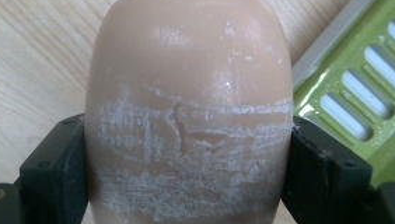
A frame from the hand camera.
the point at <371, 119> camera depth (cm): 19.3
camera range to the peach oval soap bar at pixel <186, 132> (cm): 7.0
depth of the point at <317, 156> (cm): 7.8
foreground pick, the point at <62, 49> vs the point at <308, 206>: point at <308, 206>
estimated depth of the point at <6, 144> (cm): 17.3
